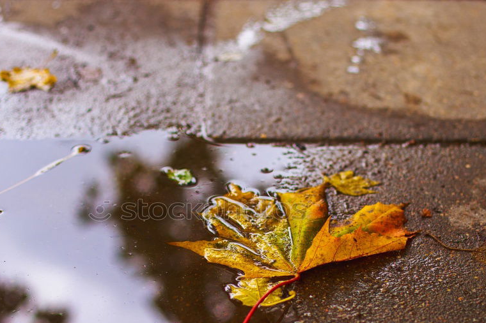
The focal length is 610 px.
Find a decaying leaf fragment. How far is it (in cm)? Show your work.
Position in the image: (288, 239)
Edge pixels: (171, 244), (403, 221)
Apparent size = sqrt((403 - 171)**2 + (244 - 221)**2) = 233 px
Real size ~ 14.0 cm
Depth = focal length * real size / apparent size = 610 * 14.0 / 233 = 36.7 cm
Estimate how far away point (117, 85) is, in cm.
51.7
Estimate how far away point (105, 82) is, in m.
0.522
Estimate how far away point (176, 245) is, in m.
0.374
